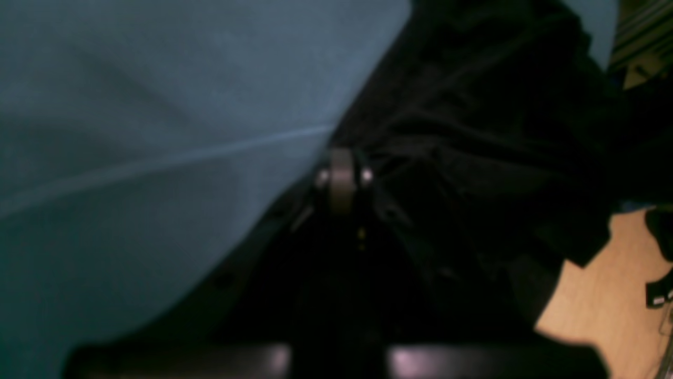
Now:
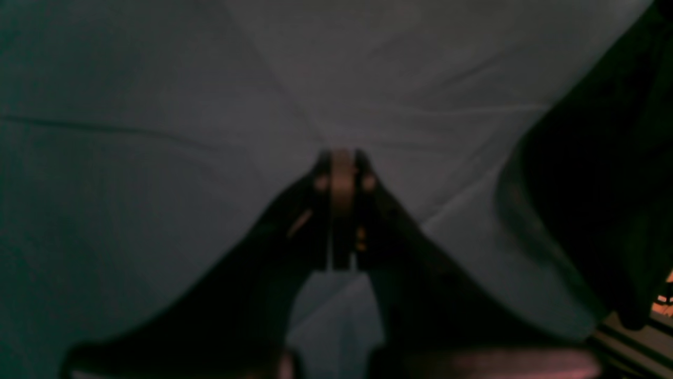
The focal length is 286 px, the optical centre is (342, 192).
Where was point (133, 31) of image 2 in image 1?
out of view
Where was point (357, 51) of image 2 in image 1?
out of view
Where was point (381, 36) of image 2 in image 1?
out of view
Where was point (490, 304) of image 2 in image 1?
on the gripper
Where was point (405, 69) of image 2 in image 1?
out of view
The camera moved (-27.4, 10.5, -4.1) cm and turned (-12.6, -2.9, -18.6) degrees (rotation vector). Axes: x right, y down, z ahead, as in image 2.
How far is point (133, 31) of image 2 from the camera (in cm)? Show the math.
Match in image 1: out of view, so can't triangulate
Estimated depth ≈ 13.8 cm
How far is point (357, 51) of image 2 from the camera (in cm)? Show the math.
Match in image 1: out of view, so can't triangulate
Estimated depth ≈ 15.9 cm
